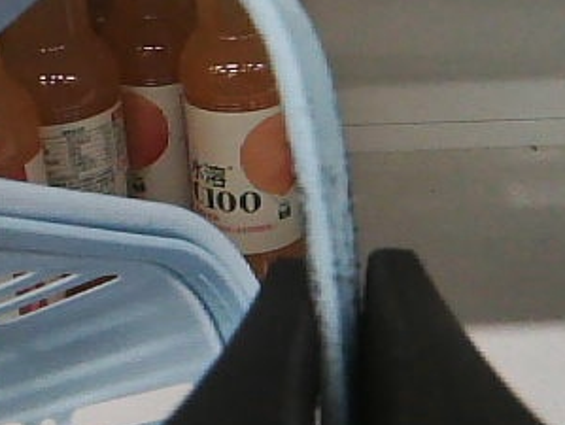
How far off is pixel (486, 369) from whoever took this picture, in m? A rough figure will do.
0.09 m

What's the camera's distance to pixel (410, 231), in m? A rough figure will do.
0.56 m

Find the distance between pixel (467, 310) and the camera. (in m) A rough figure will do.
0.50 m

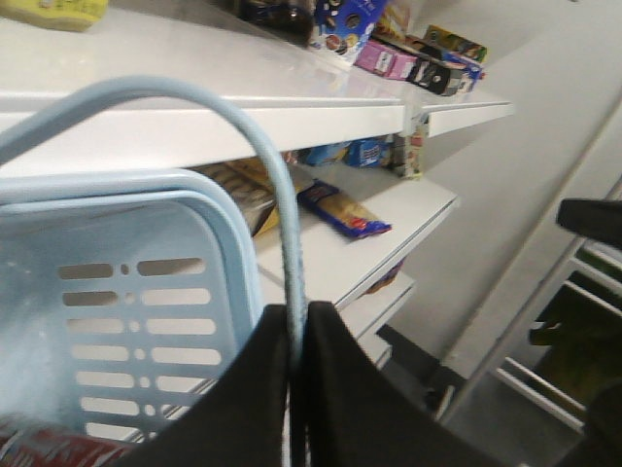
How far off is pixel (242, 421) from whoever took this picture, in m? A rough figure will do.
0.07 m

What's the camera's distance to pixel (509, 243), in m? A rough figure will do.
1.44 m

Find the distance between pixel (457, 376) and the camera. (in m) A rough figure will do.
1.56 m

